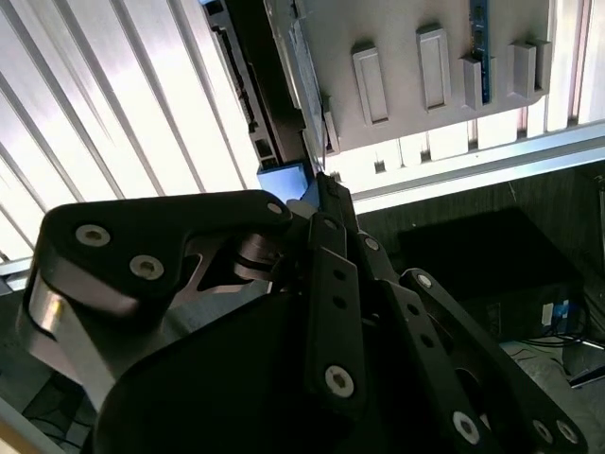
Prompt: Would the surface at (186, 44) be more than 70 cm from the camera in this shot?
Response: no

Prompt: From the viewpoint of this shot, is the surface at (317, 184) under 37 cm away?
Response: yes

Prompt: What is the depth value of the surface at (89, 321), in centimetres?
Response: 7

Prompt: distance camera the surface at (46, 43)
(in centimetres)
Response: 28

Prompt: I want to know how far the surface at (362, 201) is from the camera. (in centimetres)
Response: 34

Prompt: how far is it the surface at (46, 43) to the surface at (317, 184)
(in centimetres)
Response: 26

